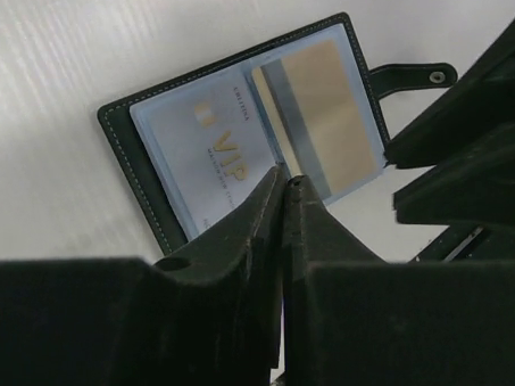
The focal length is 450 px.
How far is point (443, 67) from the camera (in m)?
0.28
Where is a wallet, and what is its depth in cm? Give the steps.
Pixel: (292, 101)
Endpoints: (257, 46), (308, 175)
Size in the image = sqrt((308 - 257)^2 + (175 - 46)^2) = 139 px
Physical size ≈ 7.8 cm
Depth = focal length * physical size / size in the image = 450 * 7.8 / 139 = 25.3 cm
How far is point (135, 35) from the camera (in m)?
0.21
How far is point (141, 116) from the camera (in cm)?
21.0
